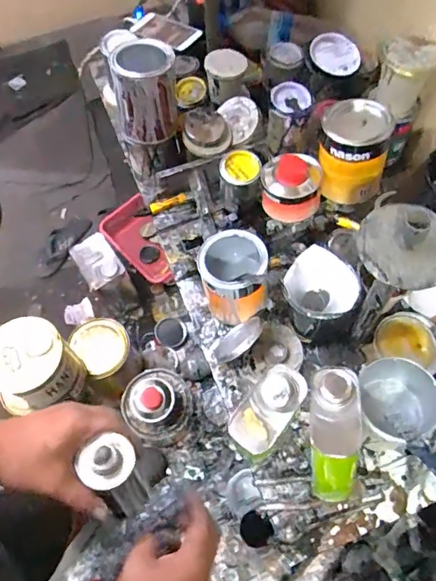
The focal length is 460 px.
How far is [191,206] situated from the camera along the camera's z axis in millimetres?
937

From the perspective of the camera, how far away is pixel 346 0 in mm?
1151

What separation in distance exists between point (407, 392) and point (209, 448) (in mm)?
746

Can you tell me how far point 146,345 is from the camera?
1444 mm

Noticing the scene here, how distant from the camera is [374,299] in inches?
25.47

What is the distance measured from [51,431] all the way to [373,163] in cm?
62.5

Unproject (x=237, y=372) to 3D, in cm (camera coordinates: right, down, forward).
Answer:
(3.2, 13.7, 76.7)

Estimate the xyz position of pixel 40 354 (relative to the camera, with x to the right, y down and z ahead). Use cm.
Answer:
(-37.7, 13.6, 98.0)

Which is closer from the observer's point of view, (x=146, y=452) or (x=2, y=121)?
(x=146, y=452)

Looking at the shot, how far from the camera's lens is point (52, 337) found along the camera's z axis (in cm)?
100.0

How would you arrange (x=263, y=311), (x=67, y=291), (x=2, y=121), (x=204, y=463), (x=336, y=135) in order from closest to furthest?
(x=336, y=135) < (x=263, y=311) < (x=204, y=463) < (x=67, y=291) < (x=2, y=121)

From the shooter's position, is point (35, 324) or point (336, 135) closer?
point (336, 135)

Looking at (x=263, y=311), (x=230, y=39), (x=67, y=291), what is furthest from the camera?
(x=67, y=291)

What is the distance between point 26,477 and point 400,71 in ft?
2.570

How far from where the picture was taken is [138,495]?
1.262m

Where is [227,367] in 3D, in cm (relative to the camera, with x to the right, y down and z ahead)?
(1.6, 13.1, 78.7)

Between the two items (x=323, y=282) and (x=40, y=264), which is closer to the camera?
(x=323, y=282)

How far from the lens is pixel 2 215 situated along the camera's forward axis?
1.755m

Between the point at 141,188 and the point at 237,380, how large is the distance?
47.5cm

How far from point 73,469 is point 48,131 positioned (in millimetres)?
1968

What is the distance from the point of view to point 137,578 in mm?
442

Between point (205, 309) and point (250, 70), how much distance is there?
1.862 ft

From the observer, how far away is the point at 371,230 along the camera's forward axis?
541mm
